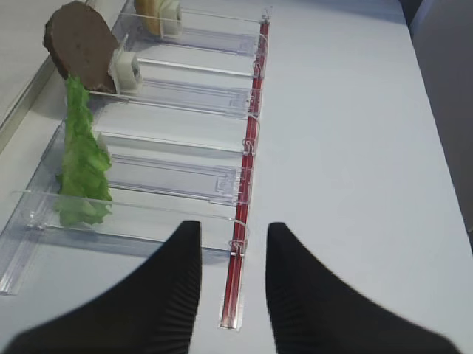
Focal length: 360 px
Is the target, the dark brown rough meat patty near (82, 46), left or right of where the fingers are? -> Left
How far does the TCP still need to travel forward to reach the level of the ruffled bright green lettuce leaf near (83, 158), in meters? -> 0.133 meters
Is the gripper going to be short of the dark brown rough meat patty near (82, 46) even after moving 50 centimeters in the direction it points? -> No
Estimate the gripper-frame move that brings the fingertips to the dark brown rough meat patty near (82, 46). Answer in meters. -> 0.145 meters left, 0.046 meters up, 0.258 meters forward
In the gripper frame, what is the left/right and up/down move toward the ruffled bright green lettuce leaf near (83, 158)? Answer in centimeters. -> 10.6 centimeters left, 2.0 centimeters down
